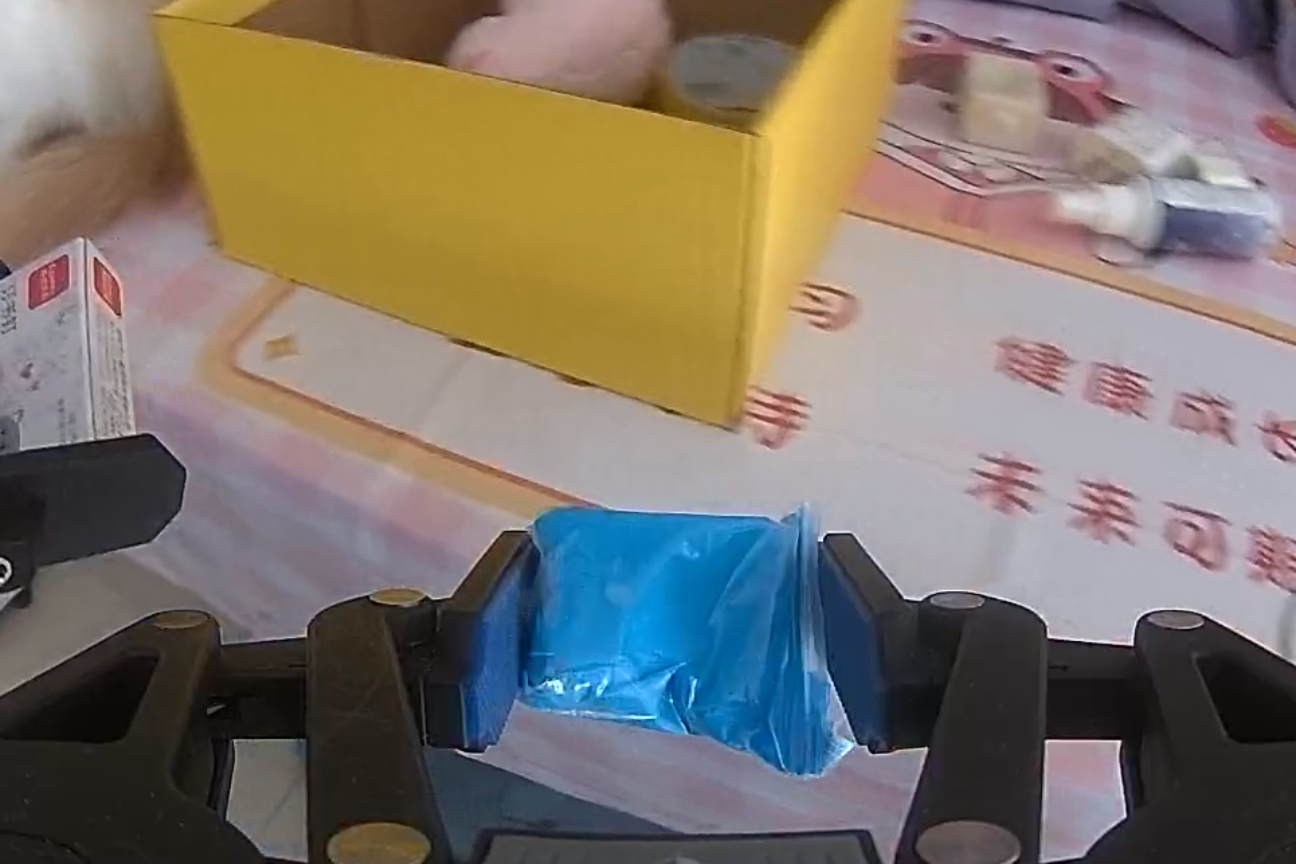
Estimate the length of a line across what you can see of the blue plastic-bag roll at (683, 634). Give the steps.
Real span ≈ 3.0 cm
Opposite edges: (683, 515), (684, 733)
Span in the image = √((684 − 683)² + (733 − 515)²) = 218 px
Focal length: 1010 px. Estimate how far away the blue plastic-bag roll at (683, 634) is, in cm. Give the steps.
Depth = focal length × real span ÷ span in the image = 1010 × 3.0 ÷ 218 = 13.9 cm
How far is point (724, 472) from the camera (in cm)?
33.0
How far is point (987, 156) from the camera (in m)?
0.48
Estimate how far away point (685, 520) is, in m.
0.14
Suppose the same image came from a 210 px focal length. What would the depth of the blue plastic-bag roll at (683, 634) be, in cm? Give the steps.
Depth = focal length × real span ÷ span in the image = 210 × 3.0 ÷ 218 = 2.9 cm
